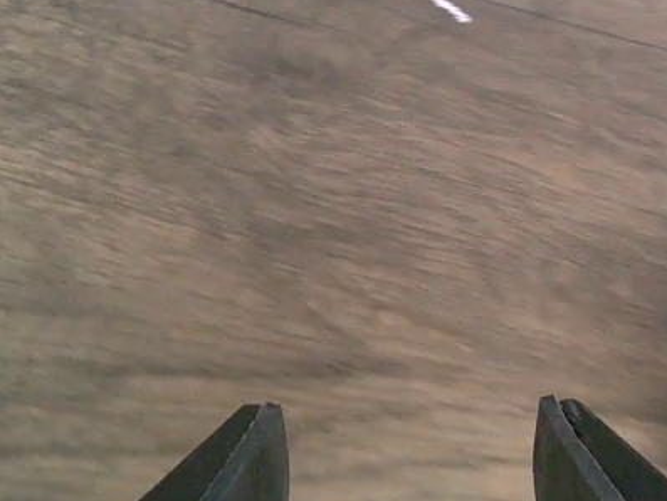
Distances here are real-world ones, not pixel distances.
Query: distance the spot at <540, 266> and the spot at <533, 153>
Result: 3.8 centimetres
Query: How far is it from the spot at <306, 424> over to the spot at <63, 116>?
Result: 10.8 centimetres
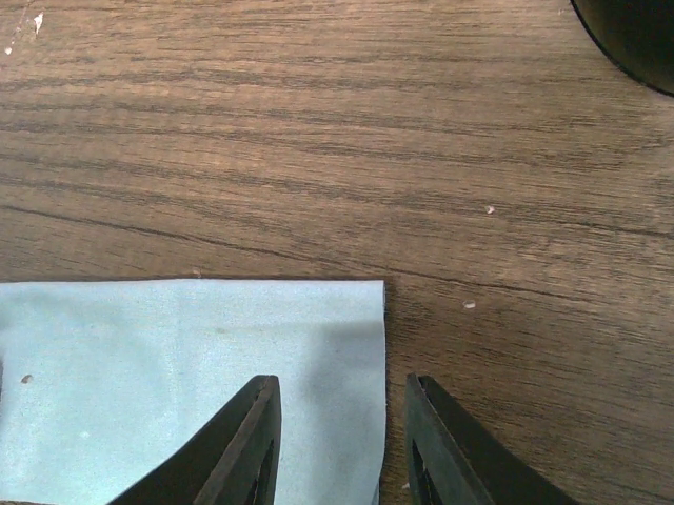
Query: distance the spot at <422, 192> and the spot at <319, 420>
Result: 7.1 centimetres
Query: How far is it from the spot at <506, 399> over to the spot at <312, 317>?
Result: 5.5 centimetres
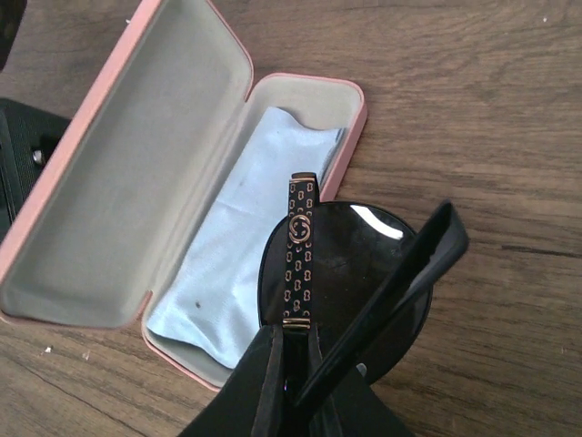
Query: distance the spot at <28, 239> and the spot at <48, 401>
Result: 13.2 centimetres
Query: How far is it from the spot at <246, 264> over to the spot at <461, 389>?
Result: 10.5 centimetres
